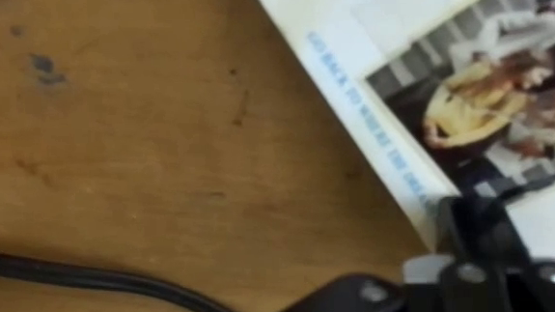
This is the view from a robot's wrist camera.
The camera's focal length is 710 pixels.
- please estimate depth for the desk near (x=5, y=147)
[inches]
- Looks like 8.3 inches.
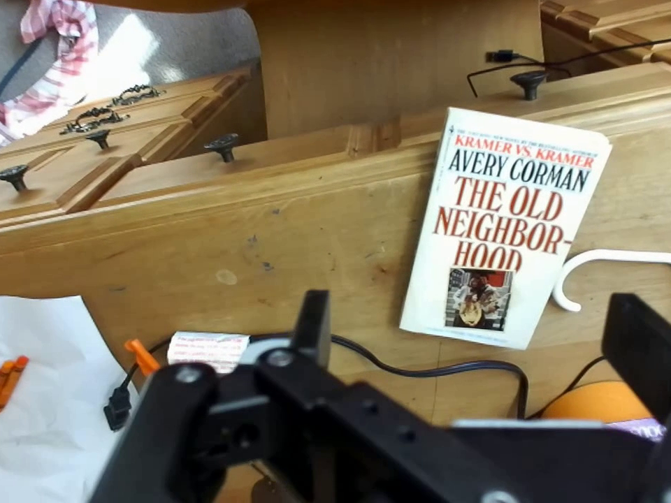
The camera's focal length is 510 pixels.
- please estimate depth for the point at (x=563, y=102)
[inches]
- Looks like 15.3 inches.
